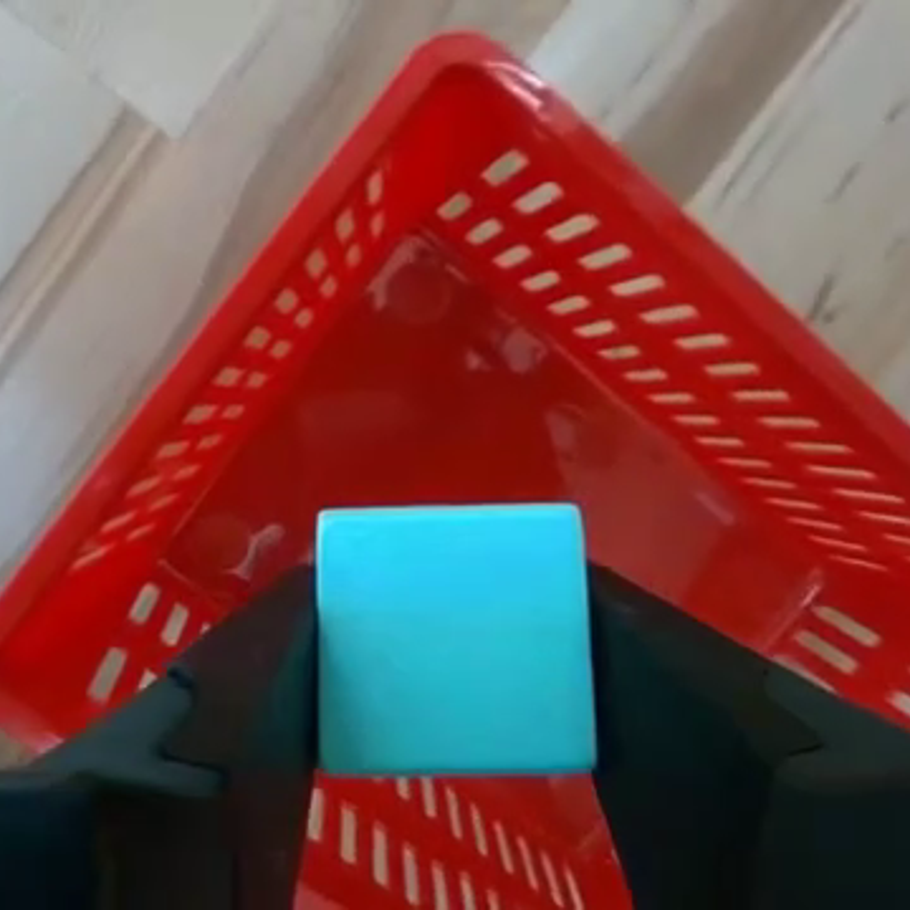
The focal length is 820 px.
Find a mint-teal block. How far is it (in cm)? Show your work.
Pixel: (456, 671)
Edges: (320, 642), (588, 637)
Apparent span = sqrt((588 - 320)^2 + (642 - 637)^2) = 268 px
Actual span ≈ 2.9 cm
Depth = focal length * actual span / apparent span = 820 * 2.9 / 268 = 8.9 cm
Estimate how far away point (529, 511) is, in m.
0.092
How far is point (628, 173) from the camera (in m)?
0.109
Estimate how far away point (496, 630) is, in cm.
8.8
